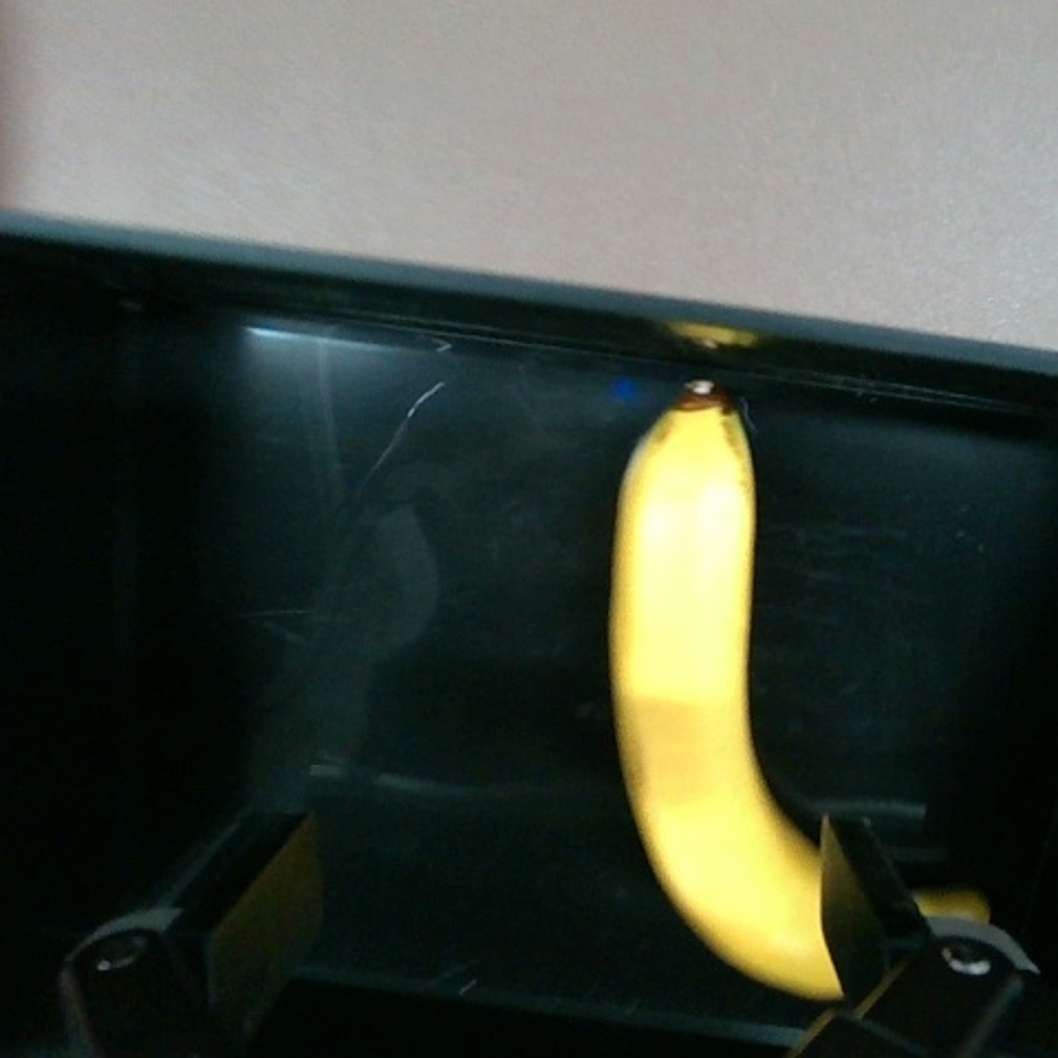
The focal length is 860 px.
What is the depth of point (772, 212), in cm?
23.5
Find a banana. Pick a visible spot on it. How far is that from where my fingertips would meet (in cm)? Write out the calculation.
Where the fingertips would meet: at (570, 861), depth ≈ 16.4 cm
Banana: at (737, 869), depth ≈ 23.2 cm
Ahead = object depth − fingertip depth = 23.2 − 16.4 = 6.8 cm
Right of the fingertips ≈ 4.1 cm
Down from the fingertips ≈ 2.8 cm
Straight-line distance = √(ahead² + right² + down²) = √(6.8² + 4.1² + 2.8²) = 8.4 cm
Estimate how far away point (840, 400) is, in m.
0.242
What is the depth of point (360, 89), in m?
0.232
